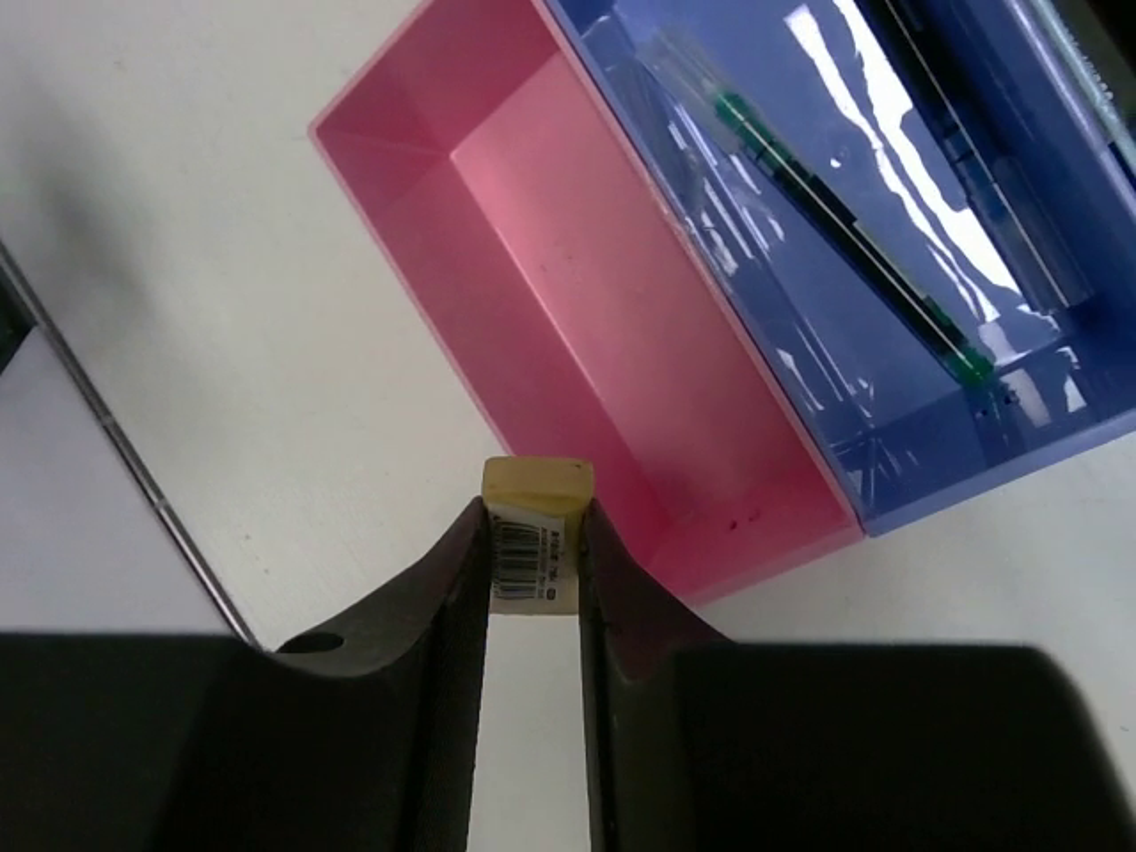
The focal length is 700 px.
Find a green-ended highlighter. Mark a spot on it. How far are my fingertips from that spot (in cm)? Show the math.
Where the fingertips would meet: at (538, 514), depth: about 14.9 cm
Green-ended highlighter: at (671, 57), depth: about 21.1 cm
Forward = object depth - fingertip depth = 21.1 - 14.9 = 6.2 cm
Right of the fingertips: about 3.8 cm
Down from the fingertips: about -13.2 cm
Straight-line distance = sqrt(forward^2 + right^2 + down^2) = sqrt(6.2^2 + 3.8^2 + (-13.2)^2) = 15.1 cm
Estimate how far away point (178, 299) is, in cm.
32.5
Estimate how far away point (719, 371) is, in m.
0.23
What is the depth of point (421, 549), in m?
0.31
